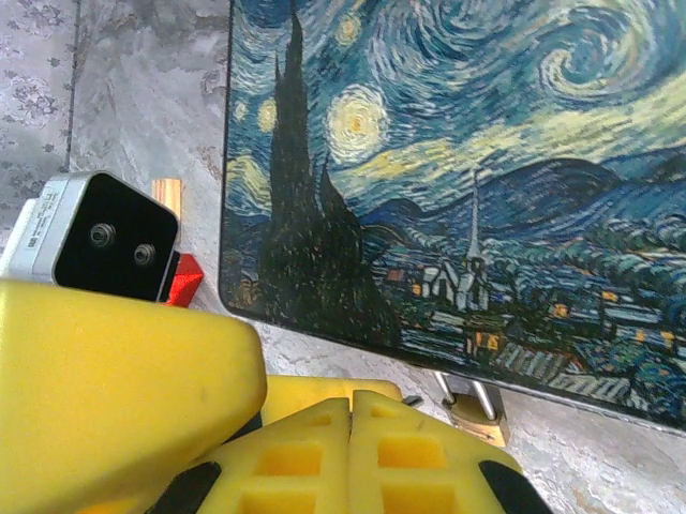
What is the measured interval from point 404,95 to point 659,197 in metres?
0.09

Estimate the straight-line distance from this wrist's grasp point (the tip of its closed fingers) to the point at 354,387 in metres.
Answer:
0.05

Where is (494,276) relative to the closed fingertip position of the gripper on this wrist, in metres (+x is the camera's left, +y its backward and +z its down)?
(-0.047, -0.041, -0.029)

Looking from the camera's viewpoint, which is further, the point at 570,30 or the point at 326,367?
the point at 326,367

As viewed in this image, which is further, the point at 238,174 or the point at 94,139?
the point at 94,139

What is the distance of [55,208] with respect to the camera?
0.14 m

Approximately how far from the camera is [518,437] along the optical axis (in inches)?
8.36

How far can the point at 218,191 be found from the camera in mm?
362

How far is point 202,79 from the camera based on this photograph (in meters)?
0.37

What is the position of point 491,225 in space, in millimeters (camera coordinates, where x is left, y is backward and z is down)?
(-47, -134, -10)

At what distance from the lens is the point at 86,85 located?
52.9 centimetres

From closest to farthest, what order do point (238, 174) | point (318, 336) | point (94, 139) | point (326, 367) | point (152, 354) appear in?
1. point (152, 354)
2. point (318, 336)
3. point (238, 174)
4. point (326, 367)
5. point (94, 139)

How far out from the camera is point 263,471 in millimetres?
68

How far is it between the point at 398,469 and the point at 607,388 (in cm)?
8.4

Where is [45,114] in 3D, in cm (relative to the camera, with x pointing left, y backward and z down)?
(41.2, -57.1, -19.8)

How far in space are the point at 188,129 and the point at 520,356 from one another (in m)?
0.36

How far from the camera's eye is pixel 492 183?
134 mm

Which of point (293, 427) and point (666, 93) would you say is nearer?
point (293, 427)

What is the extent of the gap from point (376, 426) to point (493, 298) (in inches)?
2.95

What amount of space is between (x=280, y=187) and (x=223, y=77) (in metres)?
0.21

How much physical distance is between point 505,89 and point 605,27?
29mm

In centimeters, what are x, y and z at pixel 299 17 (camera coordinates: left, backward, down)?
(2.0, -18.4, -10.6)

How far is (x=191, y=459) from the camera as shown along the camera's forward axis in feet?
0.21

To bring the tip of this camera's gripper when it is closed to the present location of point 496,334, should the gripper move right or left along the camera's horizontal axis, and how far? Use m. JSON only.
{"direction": "right", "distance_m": 0.048}

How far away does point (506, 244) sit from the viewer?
0.13 meters

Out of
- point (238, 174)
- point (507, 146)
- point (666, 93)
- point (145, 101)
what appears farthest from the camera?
point (145, 101)

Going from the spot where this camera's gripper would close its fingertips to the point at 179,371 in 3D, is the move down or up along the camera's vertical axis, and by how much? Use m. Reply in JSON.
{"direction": "up", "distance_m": 0.019}
